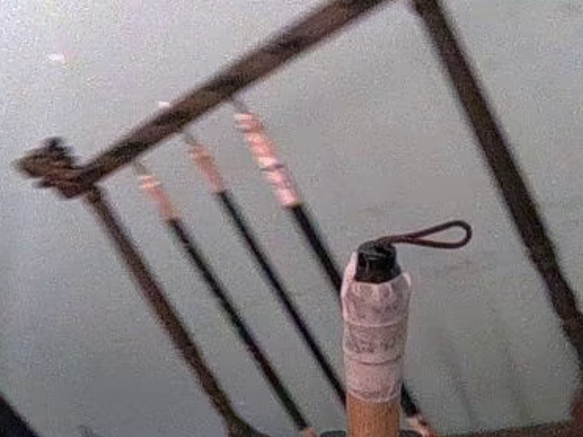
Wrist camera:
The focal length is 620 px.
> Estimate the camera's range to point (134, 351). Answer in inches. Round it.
28 in
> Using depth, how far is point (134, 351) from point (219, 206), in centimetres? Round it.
27 cm
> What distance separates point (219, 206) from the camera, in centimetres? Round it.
53 cm
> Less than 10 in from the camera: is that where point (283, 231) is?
No
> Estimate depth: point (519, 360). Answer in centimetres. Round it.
44 cm
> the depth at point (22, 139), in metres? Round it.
0.64 m
